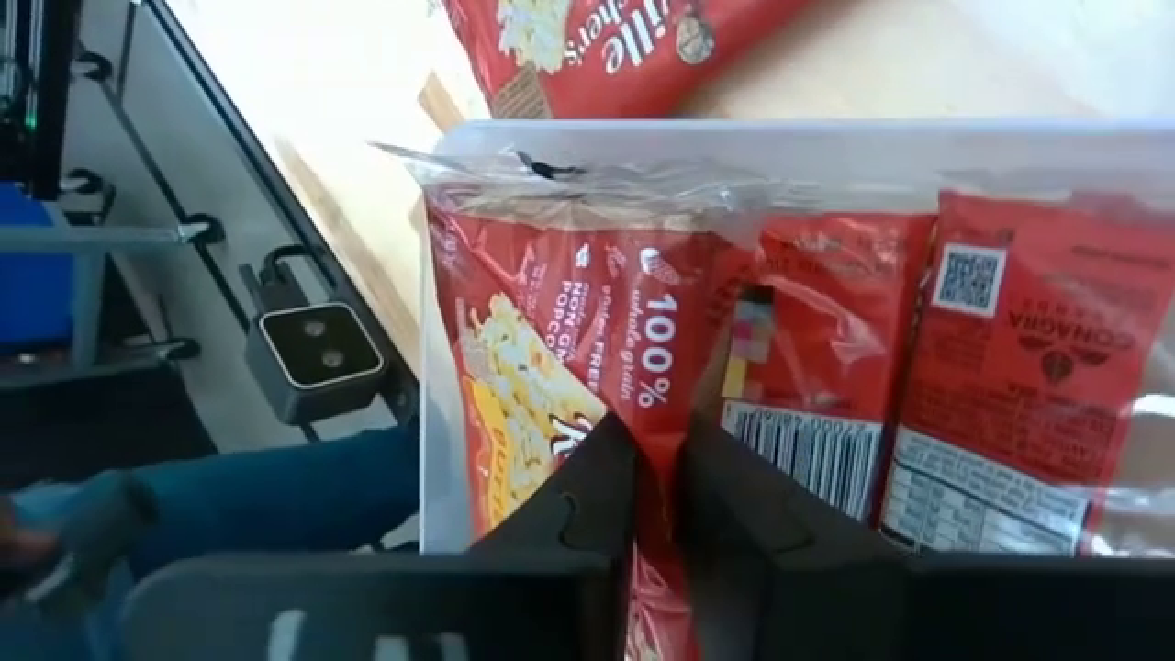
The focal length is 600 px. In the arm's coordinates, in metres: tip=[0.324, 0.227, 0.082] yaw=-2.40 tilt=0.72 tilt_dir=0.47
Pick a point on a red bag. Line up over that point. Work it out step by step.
Red bag: pixel (549, 397)
Where the gripper would land: (744, 389)
Error right in the picture ≈ -0.016 m
Error up in the picture ≈ 0.006 m
Picture right, in the arm's axes = (cos(yaw), sin(yaw)) = (cos(-2.40), sin(-2.40)) = (-0.737, -0.675)
Picture up, in the arm's axes = (-sin(yaw), cos(yaw)) = (0.675, -0.737)
Move = error right × picture right + error up × picture up = -0.016 × (-0.737, -0.675) + 0.006 × (0.675, -0.737) = (0.016, 0.006) m
New position = tip + move = (0.324, 0.227) + (0.016, 0.006) = (0.340, 0.233) m
Distance to move = √(0.016² + 0.006²) = 0.017 m
Lined up before moving (within 0.02 m)? 0.017 < 0.02, so yes
